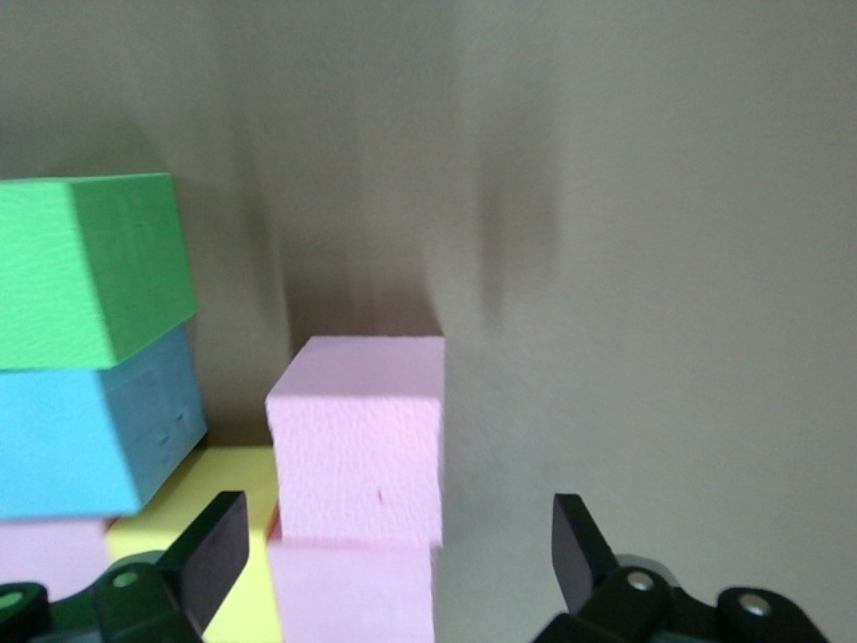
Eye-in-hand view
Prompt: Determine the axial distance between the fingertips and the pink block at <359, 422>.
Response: 0.7 cm.

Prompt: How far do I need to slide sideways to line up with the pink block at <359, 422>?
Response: Left 1.3 cm.

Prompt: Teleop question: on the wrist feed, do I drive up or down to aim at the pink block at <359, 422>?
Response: Up.

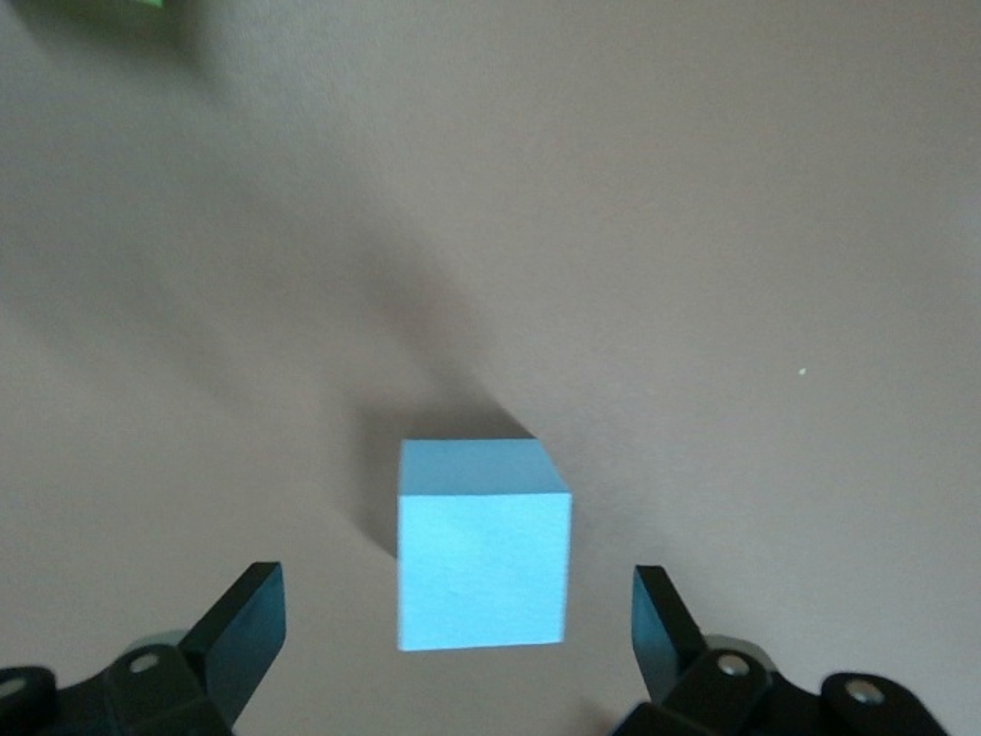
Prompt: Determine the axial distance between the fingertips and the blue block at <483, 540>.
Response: 4.0 cm.

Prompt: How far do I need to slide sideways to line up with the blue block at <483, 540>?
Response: Right 0.6 cm.

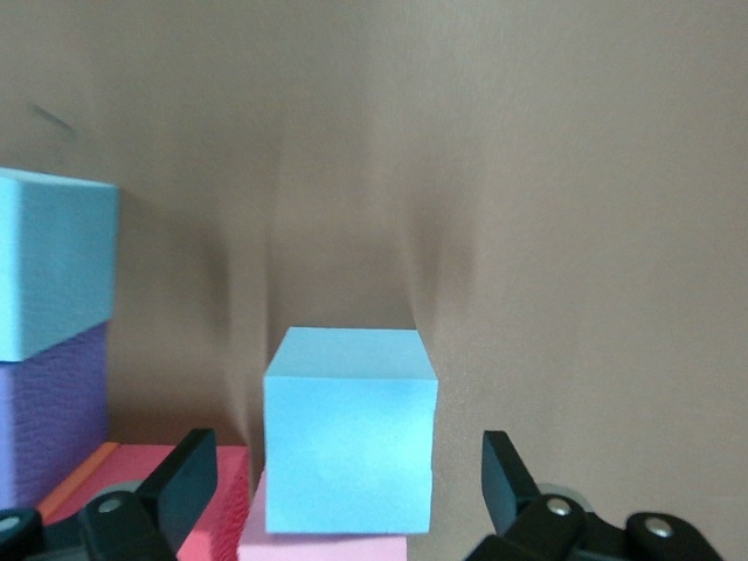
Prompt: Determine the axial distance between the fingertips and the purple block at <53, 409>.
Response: 0.8 cm.

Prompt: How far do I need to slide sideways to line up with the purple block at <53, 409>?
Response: Left 11.4 cm.

